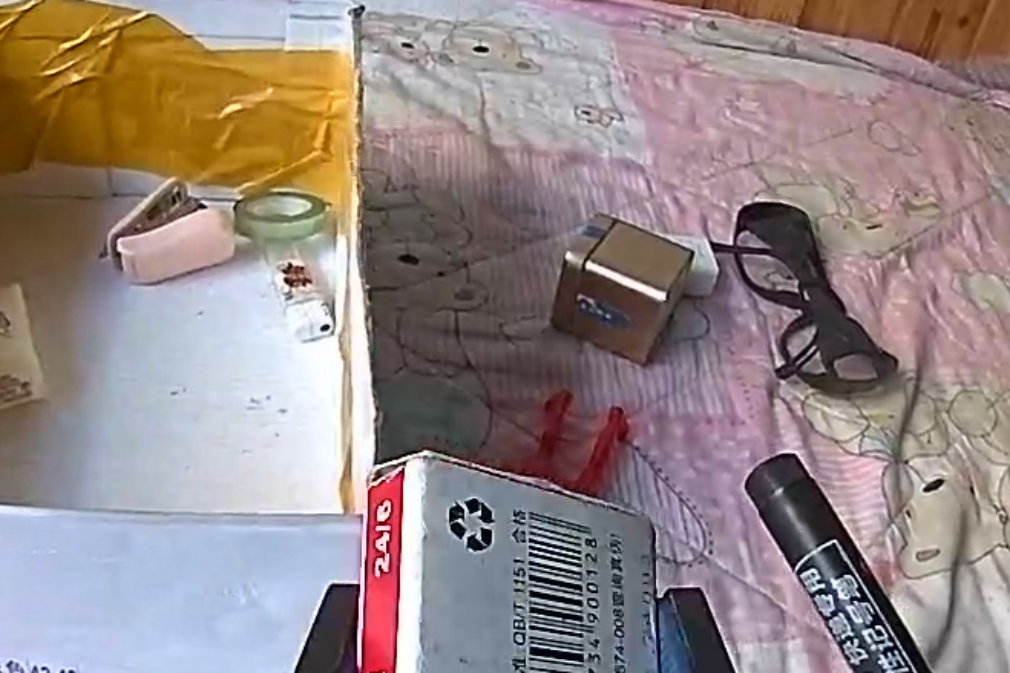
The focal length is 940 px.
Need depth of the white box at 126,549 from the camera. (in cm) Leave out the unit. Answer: 20.7
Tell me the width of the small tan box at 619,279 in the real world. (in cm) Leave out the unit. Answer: 5.6
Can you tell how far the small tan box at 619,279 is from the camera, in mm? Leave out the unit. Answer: 434
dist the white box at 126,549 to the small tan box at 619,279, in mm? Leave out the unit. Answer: 280
